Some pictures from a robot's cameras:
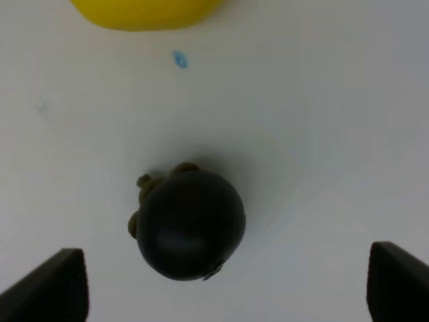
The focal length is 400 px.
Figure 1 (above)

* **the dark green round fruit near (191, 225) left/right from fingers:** 1.7cm to the left
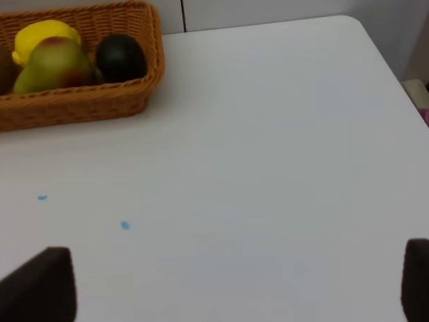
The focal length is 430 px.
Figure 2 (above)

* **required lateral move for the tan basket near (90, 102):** left
